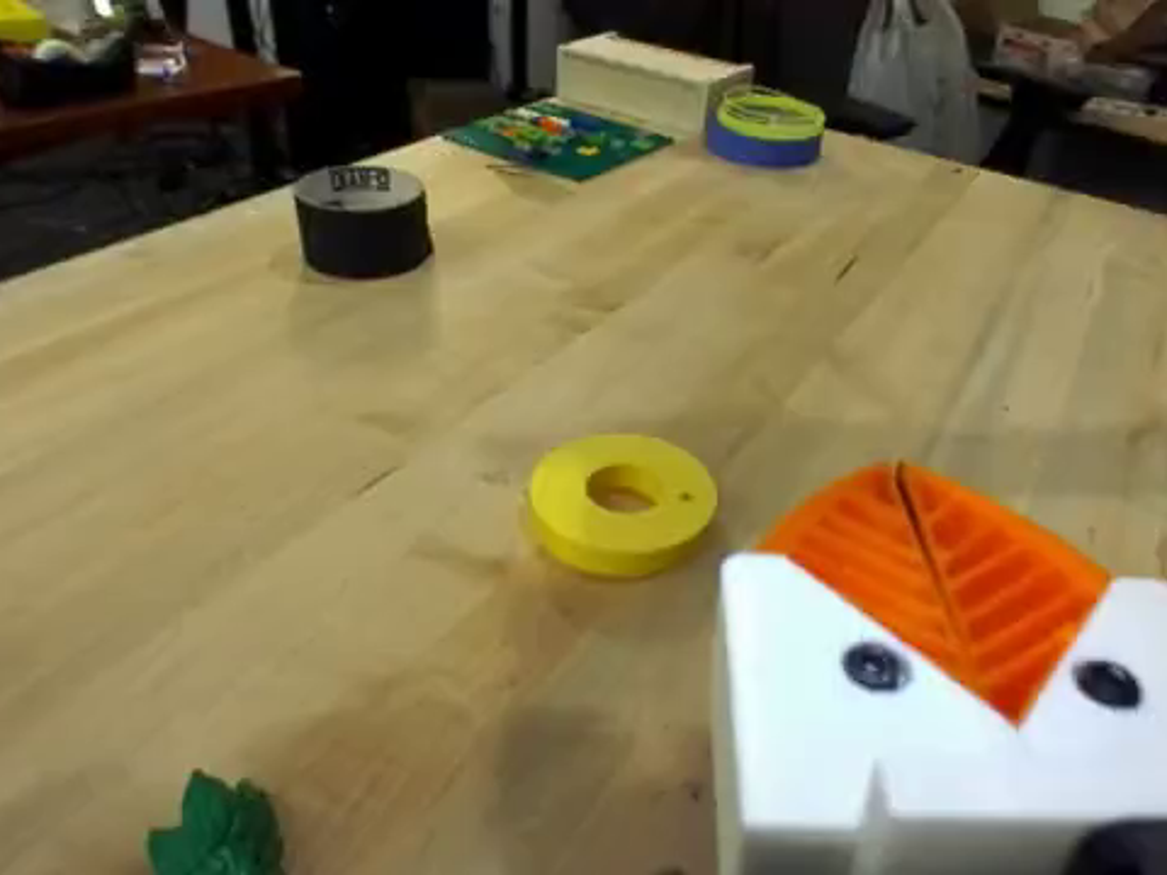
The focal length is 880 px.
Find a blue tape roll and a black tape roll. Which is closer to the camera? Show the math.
Blue tape roll: at (745, 149), depth ≈ 86.4 cm
Black tape roll: at (361, 205), depth ≈ 58.8 cm
Compare the depths: 58.8 < 86.4
Answer: black tape roll
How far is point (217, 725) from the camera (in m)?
0.32
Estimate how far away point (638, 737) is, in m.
0.33
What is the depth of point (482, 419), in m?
0.48
